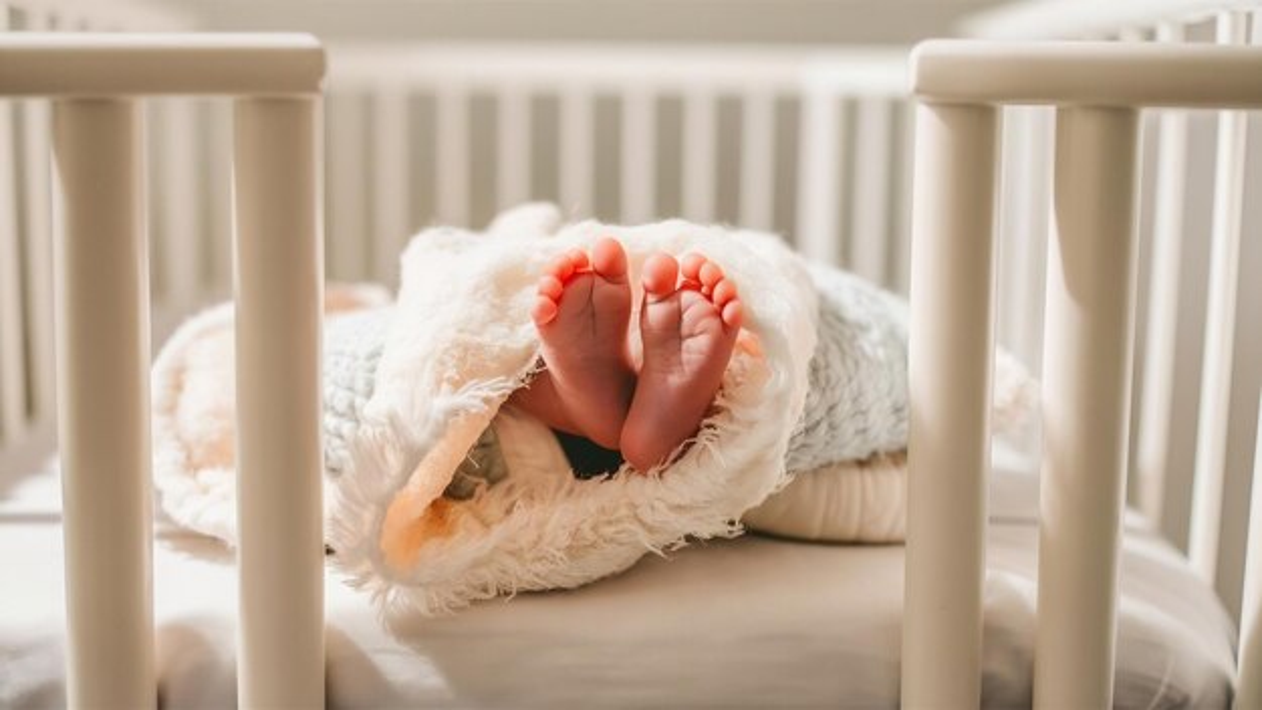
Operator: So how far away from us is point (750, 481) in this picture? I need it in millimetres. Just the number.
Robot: 955
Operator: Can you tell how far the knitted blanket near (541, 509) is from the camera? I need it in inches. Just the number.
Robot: 38.2
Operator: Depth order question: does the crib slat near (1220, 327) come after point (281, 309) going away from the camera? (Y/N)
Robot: Y
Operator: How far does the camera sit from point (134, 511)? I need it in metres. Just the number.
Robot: 0.899
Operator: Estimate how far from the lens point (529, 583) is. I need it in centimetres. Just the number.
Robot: 97.1
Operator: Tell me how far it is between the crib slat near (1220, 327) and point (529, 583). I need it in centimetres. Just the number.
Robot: 38.4
